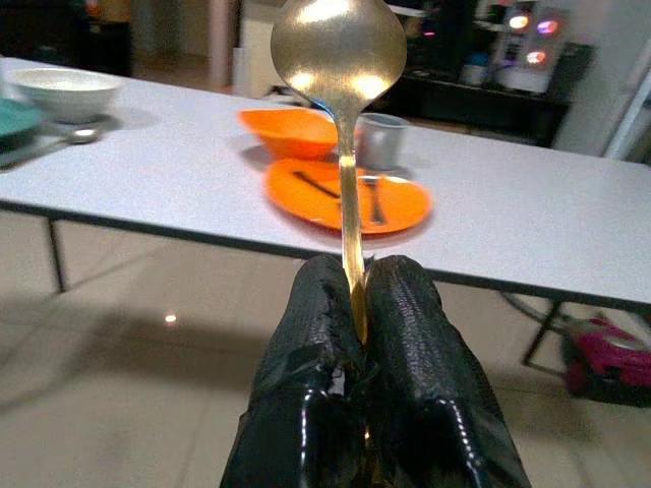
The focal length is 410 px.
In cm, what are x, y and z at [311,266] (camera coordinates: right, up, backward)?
(-0.2, -0.6, -8.9)

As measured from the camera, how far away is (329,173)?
598 mm

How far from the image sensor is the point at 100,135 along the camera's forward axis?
0.62 meters

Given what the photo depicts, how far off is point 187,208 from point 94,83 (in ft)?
1.37

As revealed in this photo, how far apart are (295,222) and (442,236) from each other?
0.18 metres

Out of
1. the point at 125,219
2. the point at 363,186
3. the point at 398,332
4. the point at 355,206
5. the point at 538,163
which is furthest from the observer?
the point at 538,163

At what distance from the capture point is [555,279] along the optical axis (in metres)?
0.44

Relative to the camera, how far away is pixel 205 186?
1.701 ft

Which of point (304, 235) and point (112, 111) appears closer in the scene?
point (304, 235)

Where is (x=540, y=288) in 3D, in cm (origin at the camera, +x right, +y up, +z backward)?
(22.6, -4.9, -42.7)

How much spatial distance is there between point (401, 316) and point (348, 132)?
75 millimetres

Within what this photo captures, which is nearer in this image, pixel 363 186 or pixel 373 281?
pixel 373 281

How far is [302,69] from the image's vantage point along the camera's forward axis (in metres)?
0.13

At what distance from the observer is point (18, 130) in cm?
52.0

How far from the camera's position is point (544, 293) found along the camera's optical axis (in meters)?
0.43

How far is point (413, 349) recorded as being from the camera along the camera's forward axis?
6.4 centimetres

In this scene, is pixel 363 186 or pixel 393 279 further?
pixel 363 186

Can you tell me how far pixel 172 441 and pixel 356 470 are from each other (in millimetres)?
995

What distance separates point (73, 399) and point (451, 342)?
1.13m

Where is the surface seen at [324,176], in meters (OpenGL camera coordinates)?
(0.003, 0.091, -0.588)

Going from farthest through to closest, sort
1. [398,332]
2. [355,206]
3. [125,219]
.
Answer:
[125,219], [355,206], [398,332]

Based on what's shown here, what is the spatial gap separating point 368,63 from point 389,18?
0.02 metres

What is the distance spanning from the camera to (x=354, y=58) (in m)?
0.13
